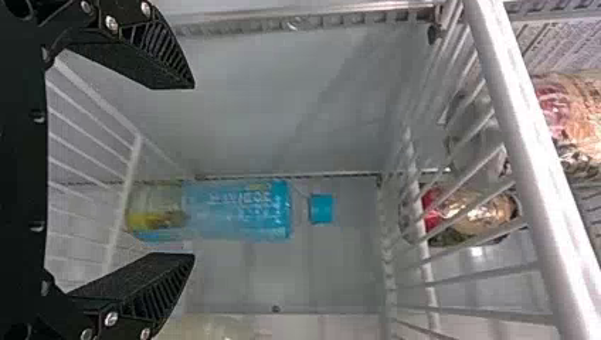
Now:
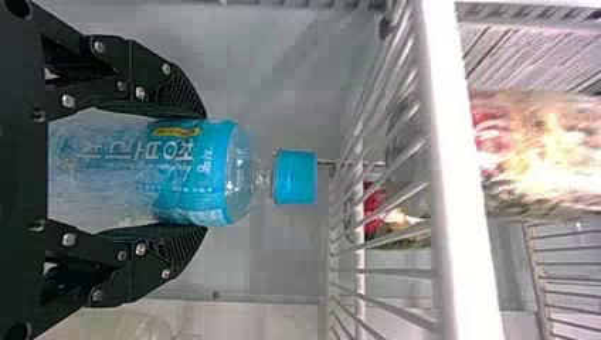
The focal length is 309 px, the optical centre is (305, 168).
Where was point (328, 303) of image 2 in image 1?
[387, 311]
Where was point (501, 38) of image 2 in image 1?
[541, 32]
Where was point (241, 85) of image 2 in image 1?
[299, 102]
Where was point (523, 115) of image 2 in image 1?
[579, 87]
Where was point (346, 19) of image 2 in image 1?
[396, 31]
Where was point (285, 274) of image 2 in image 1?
[341, 285]
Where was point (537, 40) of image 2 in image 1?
[577, 30]
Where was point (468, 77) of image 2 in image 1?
hidden
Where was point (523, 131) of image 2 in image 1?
[581, 100]
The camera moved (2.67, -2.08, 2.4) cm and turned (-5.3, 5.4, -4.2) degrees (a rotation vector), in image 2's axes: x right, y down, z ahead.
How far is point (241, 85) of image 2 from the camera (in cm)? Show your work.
Match in image 1: (299, 102)
Lens distortion: small
Corrected for the turn = (299, 102) rotated by (5.3, -5.4, 4.2) degrees = (275, 70)
Shift in x = 275 − 241 = 34 px
Pixels from centre = 275 − 305 = -30 px
Depth = (focal length × move right − pixels from centre × move ahead) / shift = (309 × 2.67 − (-30) × 2.4) / 34 = (825.03 − (-72)) / 34 = 897.03 / 34 = 26.4 cm
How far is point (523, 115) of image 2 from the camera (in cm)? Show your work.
Match in image 1: (579, 87)
Lens distortion: small
Corrected for the turn = (579, 87) rotated by (5.3, -5.4, 4.2) degrees = (542, 82)
Shift in y = 82 − 115 = -33 px
Pixels from centre = 82 − 168 = -86 px
Depth = (focal length × move down − pixels from centre × move ahead) / shift = (309 × (-2.08) − (-86) × 2.4) / (-33) = (-642.72 − (-206.4)) / (-33) = -436.32 / (-33) = 13.2 cm
